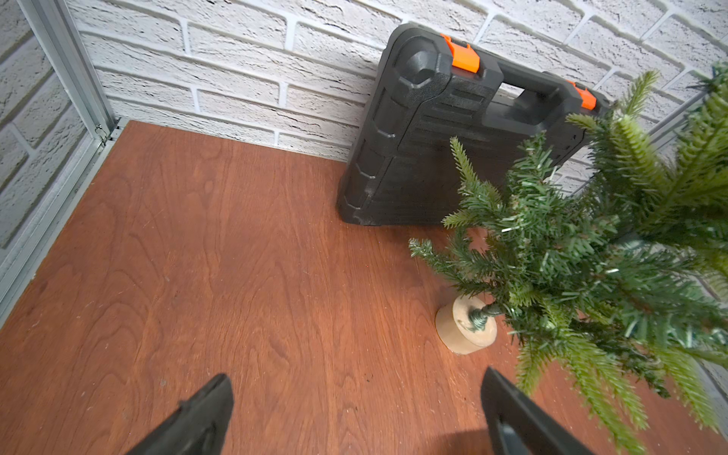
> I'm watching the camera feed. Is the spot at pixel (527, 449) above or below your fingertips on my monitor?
below
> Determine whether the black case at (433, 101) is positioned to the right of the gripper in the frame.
yes
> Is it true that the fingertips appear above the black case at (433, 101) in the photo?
no
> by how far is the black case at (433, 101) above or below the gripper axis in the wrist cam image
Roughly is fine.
8 centimeters up
